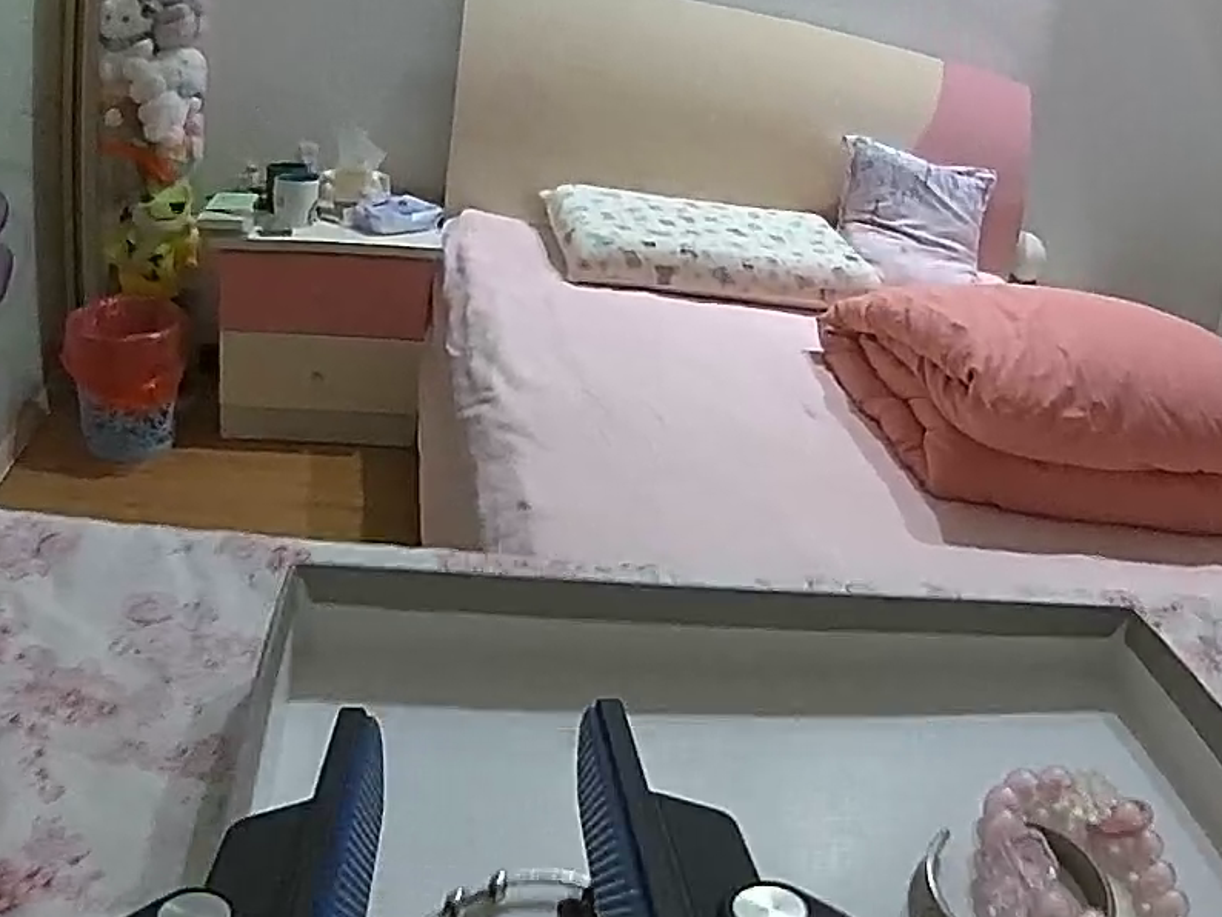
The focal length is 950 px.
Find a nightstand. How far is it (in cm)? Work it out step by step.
Location: (325, 311)
Edge pixels: (311, 440), (324, 221)
Size in the image = sqrt((324 - 311)**2 + (440 - 221)**2) = 219 px
Real size ~ 46.9 cm
Distance from the camera = focal length * real size / size in the image = 950 * 46.9 / 219 = 203.4 cm
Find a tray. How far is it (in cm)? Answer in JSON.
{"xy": [854, 728], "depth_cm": 29.3}
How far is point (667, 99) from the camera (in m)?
1.994
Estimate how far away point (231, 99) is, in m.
1.984
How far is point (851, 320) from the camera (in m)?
1.452
